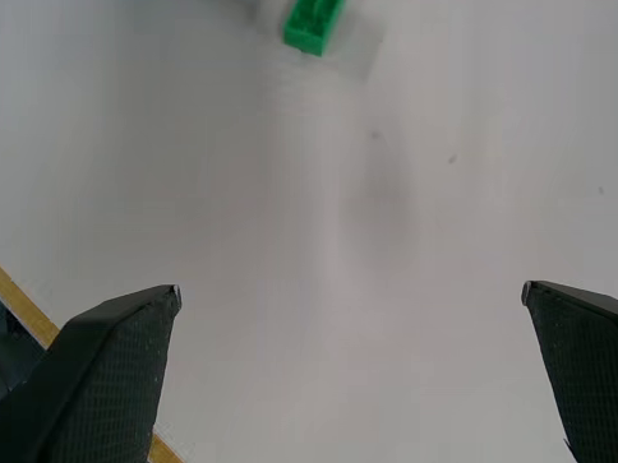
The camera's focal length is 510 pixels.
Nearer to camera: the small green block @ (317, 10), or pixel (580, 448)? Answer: pixel (580, 448)
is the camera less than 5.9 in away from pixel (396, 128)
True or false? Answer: False
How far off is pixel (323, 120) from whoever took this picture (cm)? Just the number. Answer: 20.0
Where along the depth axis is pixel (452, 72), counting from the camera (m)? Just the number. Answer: 0.208
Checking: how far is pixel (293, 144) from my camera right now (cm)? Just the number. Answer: 19.7
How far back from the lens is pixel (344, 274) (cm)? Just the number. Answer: 18.1
